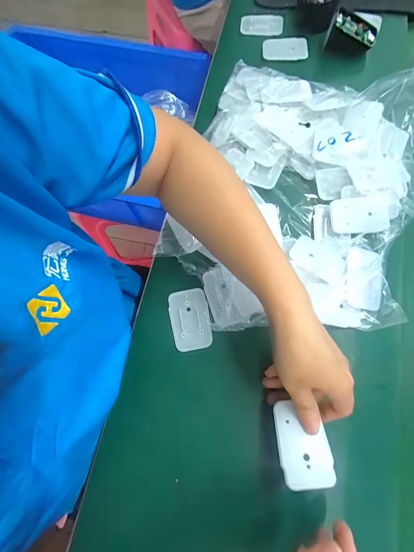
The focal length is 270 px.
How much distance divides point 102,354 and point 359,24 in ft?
1.87

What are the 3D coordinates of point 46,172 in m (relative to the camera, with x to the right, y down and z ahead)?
(-0.096, -0.062, 0.163)

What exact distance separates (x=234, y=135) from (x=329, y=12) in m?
0.29

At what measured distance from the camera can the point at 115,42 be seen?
0.62 metres

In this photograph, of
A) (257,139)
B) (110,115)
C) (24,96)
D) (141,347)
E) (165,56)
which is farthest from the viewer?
(165,56)

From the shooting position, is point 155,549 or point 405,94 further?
point 405,94

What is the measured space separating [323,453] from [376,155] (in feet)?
1.14

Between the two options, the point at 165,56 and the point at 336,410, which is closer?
the point at 336,410

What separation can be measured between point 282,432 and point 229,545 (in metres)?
0.12

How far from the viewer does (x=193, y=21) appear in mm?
745

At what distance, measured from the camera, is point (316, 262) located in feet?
1.04

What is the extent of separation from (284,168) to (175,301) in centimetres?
22.9

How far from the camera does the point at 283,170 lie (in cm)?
36.7

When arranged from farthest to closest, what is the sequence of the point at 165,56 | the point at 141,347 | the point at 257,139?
1. the point at 165,56
2. the point at 257,139
3. the point at 141,347

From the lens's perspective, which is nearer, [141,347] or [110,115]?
[110,115]

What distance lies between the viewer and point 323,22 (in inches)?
17.15

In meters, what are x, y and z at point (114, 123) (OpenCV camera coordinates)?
(-0.065, -0.108, 0.192)

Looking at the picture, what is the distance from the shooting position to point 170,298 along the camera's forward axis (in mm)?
327

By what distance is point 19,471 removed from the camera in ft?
0.52

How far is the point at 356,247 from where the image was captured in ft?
1.07

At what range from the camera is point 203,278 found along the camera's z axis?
13.08 inches

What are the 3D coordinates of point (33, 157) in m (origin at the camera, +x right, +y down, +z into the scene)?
(-0.099, -0.068, 0.155)

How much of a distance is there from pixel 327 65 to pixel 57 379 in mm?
566
